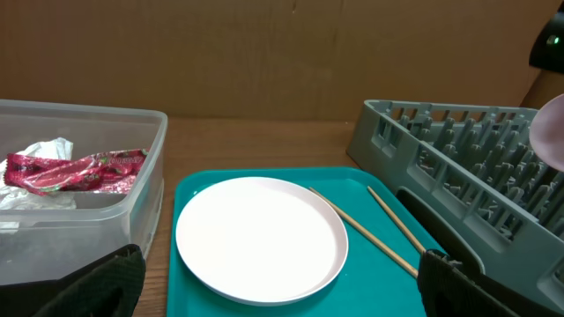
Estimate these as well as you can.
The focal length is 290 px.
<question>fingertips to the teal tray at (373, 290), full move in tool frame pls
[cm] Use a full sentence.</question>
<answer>Move the gripper 9.3 cm to the right, 17.5 cm down and 13.2 cm forward.</answer>
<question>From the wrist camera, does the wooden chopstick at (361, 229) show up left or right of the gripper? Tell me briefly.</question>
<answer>The wooden chopstick at (361, 229) lies to the gripper's right.</answer>
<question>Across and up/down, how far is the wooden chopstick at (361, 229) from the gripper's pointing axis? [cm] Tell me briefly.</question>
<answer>It's 10.0 cm to the right and 16.5 cm down.</answer>
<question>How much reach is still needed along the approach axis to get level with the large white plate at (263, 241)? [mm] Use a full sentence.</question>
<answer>Along where the gripper points, the separation between its tips and the large white plate at (263, 241) is 176 mm.</answer>
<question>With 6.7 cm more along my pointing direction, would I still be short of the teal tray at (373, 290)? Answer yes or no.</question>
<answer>Yes.</answer>
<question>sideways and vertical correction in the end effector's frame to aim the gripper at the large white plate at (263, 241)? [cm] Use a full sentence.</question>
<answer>The gripper should go 2.2 cm to the left and 15.1 cm down.</answer>
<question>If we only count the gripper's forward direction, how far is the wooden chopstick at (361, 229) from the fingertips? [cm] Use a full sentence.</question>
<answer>In the gripper's forward direction, the gap from the tips to the wooden chopstick at (361, 229) measures 21.4 cm.</answer>
